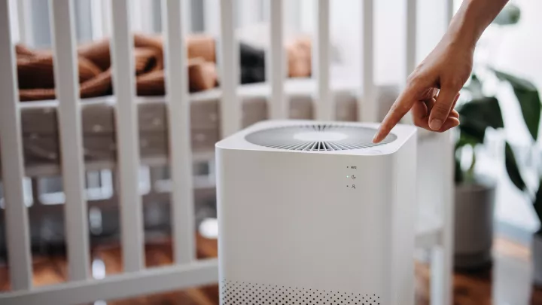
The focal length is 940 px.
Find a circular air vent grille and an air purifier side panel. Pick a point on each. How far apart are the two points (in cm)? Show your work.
Circular air vent grille: at (318, 137), depth ≈ 145.9 cm
Air purifier side panel: at (304, 224), depth ≈ 137.9 cm
Difference across the image ≈ 13.0 cm
Depth difference = 145.9 − 137.9 = 8.0 cm
Straight-line distance = √(difference across the image² + depth difference²) = √(13.0² + 8.0²) = 15.3 cm
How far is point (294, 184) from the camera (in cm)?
137.4
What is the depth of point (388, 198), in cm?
136.4
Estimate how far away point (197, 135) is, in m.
1.77
